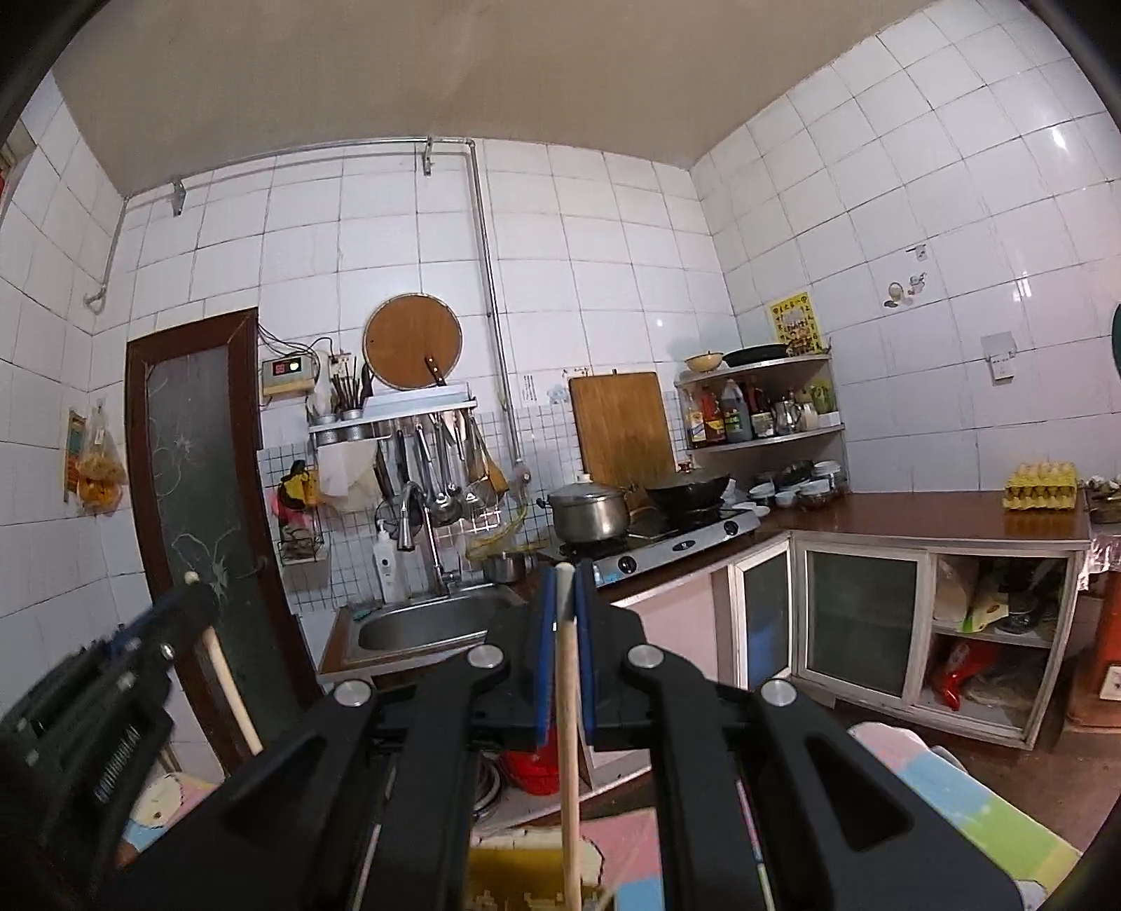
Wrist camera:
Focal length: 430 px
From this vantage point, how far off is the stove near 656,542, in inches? 50.0 inches
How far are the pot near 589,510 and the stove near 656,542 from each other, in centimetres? 22.6 centimetres
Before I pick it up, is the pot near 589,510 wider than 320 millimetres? nope
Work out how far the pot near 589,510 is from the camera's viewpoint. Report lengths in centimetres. 128.9 centimetres
